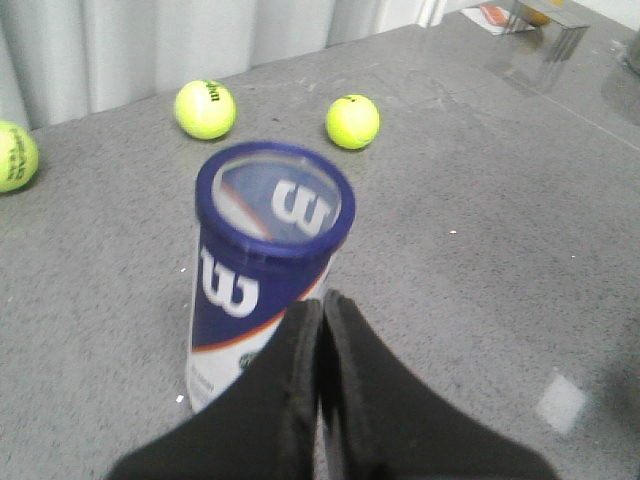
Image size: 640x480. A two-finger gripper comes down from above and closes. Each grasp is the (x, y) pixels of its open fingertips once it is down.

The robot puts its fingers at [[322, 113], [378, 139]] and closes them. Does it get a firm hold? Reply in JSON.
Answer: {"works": true}

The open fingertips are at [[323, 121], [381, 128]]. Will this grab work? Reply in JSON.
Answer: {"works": true}

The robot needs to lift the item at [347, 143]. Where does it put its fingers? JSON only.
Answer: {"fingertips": [[318, 115], [385, 134]]}

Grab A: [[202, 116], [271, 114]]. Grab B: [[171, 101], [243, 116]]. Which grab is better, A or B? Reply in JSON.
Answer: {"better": "B", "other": "finger_hits_object"}

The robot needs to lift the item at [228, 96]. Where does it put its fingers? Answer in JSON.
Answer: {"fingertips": [[166, 112], [244, 111]]}

